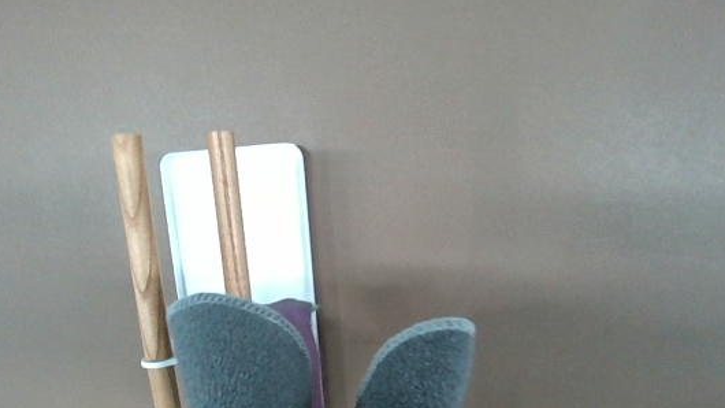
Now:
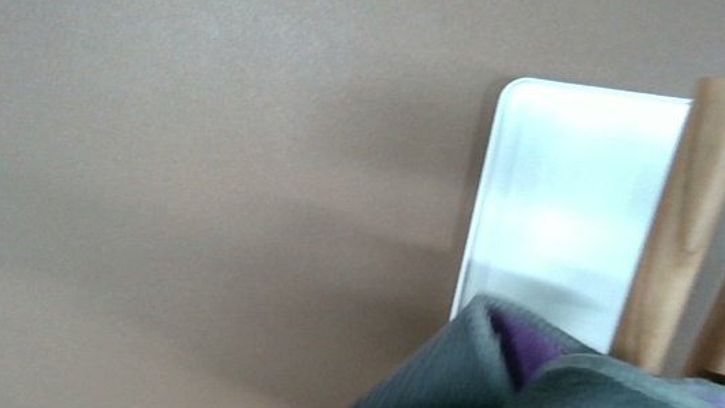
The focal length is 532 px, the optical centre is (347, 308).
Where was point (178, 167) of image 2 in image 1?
out of view
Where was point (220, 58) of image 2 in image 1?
[1, 179]
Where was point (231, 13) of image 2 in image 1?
[1, 151]
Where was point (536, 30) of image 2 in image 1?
[173, 122]
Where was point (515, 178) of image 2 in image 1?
[188, 212]
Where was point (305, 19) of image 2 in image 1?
[43, 146]
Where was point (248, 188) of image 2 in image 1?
[36, 255]
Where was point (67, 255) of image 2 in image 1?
out of view
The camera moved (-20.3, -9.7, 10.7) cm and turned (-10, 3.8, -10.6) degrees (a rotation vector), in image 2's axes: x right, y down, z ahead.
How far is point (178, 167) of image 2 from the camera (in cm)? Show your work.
In image 1: out of view, so can't triangulate
Estimated depth ≈ 27.6 cm
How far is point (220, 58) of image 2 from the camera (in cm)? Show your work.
In image 1: (1, 179)
Lens distortion: small
Corrected for the turn = (1, 179) rotated by (10, -3.8, 10.6) degrees = (-37, -8)
Disparity in x = -37 − 220 = -257 px
Pixels from centre = -37 − 347 = -384 px
Depth = (focal length × move right − pixels from centre × move ahead) / disparity = (532 × (-20.3) − (-384) × 10.7) / (-257) = (-10799.6 − (-4108.8)) / (-257) = -6690.8 / (-257) = 26.0 cm
